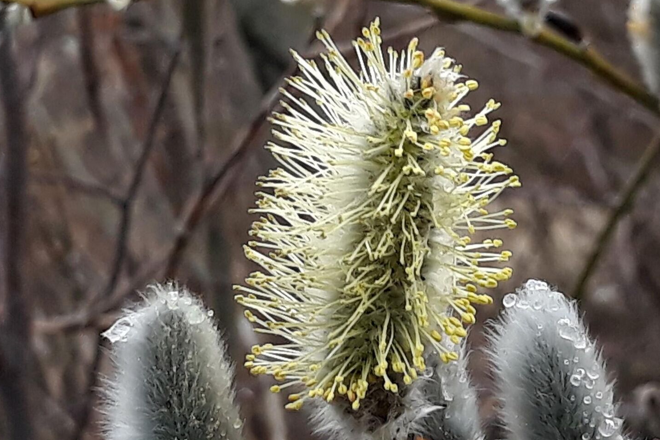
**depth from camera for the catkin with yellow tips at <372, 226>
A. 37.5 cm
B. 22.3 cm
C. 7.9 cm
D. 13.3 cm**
D

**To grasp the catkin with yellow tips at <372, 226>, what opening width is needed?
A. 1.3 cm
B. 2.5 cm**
B

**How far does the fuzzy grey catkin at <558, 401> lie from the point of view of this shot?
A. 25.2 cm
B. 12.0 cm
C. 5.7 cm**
B

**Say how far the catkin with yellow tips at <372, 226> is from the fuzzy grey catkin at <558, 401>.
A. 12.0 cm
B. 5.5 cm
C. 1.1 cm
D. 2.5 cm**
D

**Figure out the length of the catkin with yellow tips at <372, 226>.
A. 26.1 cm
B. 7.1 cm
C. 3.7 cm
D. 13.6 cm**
C

